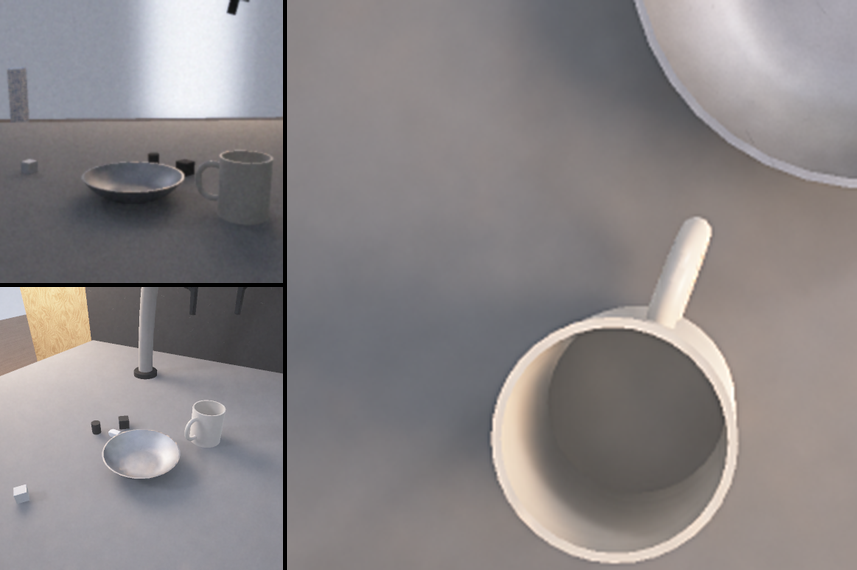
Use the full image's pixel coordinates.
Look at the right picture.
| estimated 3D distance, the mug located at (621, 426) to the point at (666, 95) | 13.0 centimeters |
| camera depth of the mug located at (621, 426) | 40.5 centimeters |
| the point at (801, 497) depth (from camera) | 39.9 centimeters |
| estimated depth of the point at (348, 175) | 42.3 centimeters |
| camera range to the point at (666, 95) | 40.4 centimeters |
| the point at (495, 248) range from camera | 41.5 centimeters |
